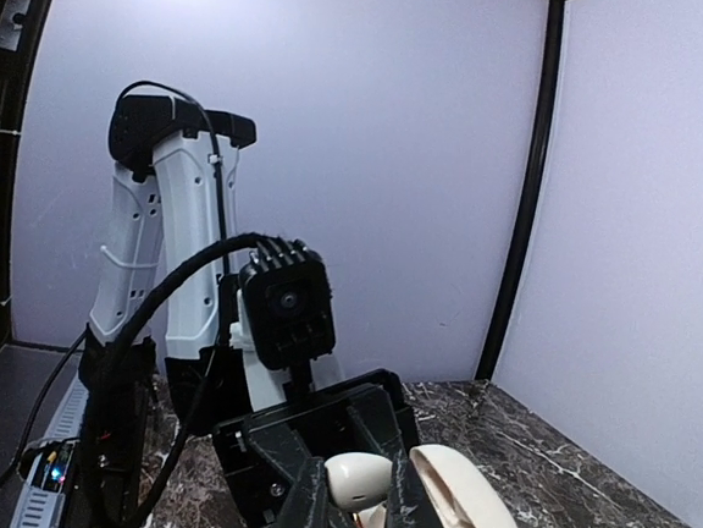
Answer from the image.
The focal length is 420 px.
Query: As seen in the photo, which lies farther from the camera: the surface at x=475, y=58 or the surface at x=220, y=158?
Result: The surface at x=475, y=58.
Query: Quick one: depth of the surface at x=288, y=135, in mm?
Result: Approx. 678 millimeters.
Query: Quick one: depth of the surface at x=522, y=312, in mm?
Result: Approx. 878 millimeters.
